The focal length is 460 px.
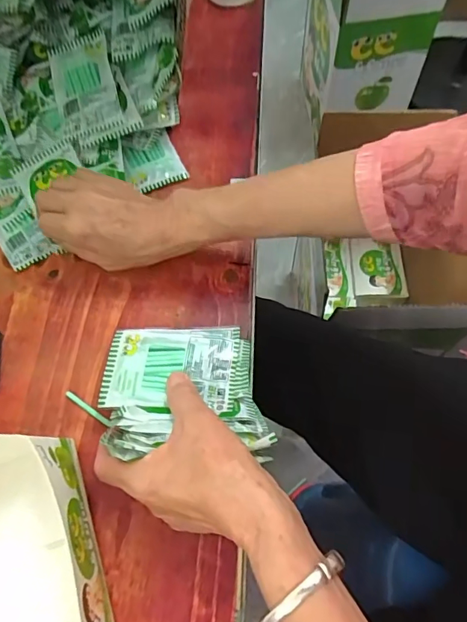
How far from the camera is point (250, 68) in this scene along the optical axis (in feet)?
1.847

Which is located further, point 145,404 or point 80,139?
point 80,139

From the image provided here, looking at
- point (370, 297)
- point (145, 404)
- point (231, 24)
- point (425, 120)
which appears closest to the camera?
point (145, 404)

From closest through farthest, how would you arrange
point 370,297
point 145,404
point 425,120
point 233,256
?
point 145,404
point 233,256
point 425,120
point 370,297

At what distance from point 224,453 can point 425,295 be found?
2.380 feet

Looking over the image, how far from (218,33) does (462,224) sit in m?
0.445

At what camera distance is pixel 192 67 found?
0.564m

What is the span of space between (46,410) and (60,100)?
313 mm

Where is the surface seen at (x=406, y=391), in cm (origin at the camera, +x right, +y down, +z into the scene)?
(16.9, 7.8, 45.1)

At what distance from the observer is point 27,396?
1.308 feet

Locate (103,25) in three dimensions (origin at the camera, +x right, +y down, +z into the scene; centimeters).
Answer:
(-13.6, -30.0, 48.5)

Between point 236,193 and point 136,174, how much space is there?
6.50 inches

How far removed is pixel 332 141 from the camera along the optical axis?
2.375ft

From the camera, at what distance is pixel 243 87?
54.6cm

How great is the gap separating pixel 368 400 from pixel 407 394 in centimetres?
3.9

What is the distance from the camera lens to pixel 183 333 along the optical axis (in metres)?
0.384

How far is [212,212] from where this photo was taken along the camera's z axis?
1.248 ft

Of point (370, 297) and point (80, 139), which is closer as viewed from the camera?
point (80, 139)

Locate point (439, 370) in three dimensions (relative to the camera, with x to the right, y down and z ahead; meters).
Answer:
(0.212, 0.061, 0.475)

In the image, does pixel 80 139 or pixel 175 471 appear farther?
pixel 80 139

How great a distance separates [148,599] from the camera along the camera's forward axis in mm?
332

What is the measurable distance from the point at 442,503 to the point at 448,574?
0.276 feet

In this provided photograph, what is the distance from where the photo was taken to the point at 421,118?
0.704m
